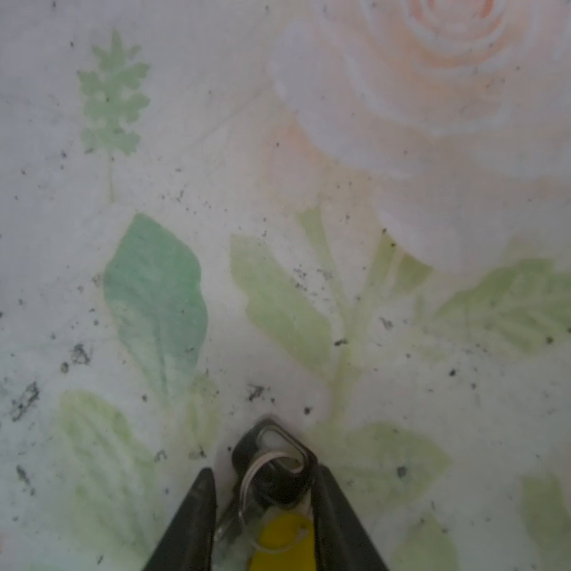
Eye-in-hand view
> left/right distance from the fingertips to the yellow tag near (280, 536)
0.6 cm right
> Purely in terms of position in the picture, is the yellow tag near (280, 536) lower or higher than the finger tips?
lower
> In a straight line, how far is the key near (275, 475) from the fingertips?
approx. 0.7 cm
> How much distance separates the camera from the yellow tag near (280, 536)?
approx. 9.9 cm
